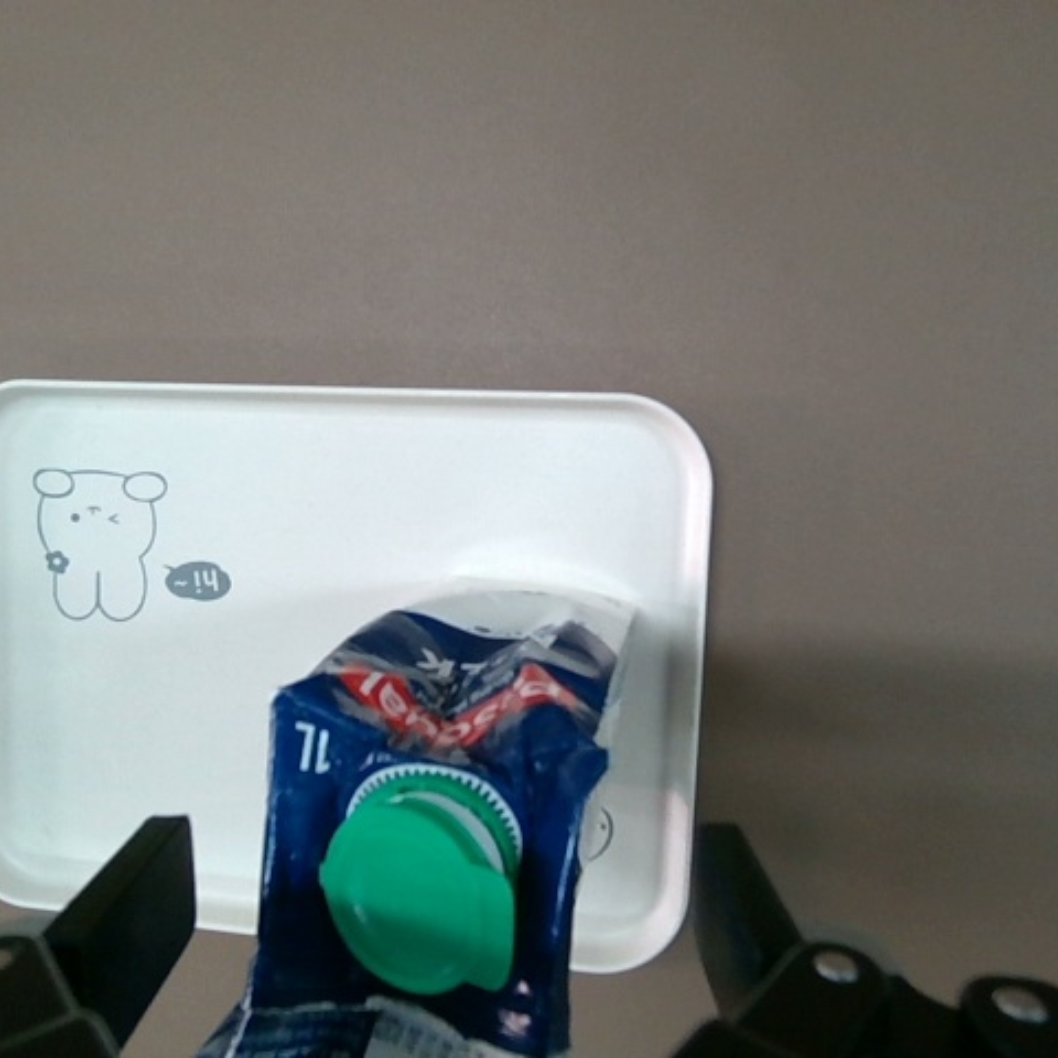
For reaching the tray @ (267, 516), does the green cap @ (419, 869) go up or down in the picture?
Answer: up
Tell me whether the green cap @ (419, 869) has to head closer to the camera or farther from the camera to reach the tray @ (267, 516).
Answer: farther
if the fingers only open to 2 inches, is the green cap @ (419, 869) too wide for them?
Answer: no
